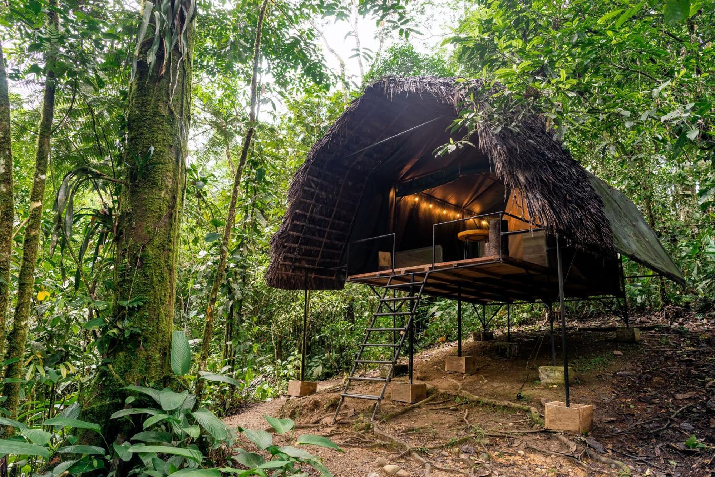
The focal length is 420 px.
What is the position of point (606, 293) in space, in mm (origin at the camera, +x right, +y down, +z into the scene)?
(4147, 921, 6945)

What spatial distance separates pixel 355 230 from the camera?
6.64 meters

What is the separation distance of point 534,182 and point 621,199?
3.74m

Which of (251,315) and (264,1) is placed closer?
(264,1)

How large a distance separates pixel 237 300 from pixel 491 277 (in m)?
3.35

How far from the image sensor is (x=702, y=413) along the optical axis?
397cm

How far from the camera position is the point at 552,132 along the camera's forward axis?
589cm

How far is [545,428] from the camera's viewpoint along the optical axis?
3754mm

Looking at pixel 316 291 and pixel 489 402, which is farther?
pixel 316 291

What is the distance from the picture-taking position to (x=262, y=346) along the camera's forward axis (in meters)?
9.26

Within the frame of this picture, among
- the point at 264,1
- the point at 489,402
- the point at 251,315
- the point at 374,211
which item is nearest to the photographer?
the point at 264,1

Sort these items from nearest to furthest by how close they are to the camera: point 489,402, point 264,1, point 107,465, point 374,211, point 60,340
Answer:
point 107,465
point 60,340
point 264,1
point 489,402
point 374,211

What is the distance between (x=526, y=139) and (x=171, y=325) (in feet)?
13.4

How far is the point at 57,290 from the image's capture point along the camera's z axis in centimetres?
373

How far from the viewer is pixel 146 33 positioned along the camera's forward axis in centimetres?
246

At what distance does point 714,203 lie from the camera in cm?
405

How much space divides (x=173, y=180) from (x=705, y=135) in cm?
408

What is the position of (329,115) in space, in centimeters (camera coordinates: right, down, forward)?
(-57, -245, 831)

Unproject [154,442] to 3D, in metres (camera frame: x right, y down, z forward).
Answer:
(-0.98, 0.98, 2.01)

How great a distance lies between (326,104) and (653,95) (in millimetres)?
6491

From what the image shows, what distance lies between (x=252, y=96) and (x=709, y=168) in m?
4.91

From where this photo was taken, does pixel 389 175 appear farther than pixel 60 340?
Yes

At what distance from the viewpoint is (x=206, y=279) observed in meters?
5.47
